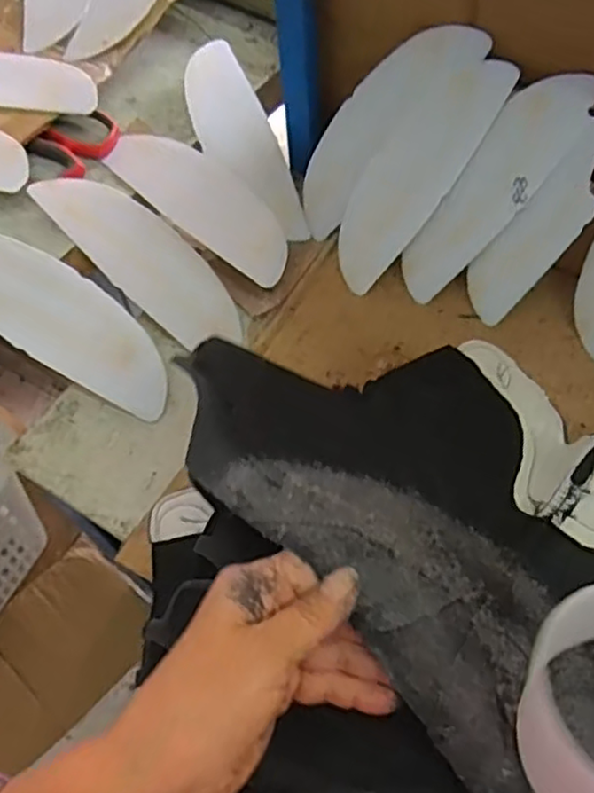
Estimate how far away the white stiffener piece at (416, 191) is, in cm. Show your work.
Edges: (506, 61), (343, 279)
Real size ≈ 23.0 cm
Size in pixels = sqrt((506 - 343)^2 + (279 - 61)^2) = 272 px
Focal length ≈ 680 px
Depth = focal length * real size / size in pixels = 680 * 23.0 / 272 = 57.5 cm
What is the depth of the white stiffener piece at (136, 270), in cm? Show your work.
Edges: (65, 178), (227, 339)
Real size ≈ 18.9 cm
Size in pixels = sqrt((227 - 65)^2 + (339 - 178)^2) = 228 px
Depth = focal length * real size / size in pixels = 680 * 18.9 / 228 = 56.4 cm
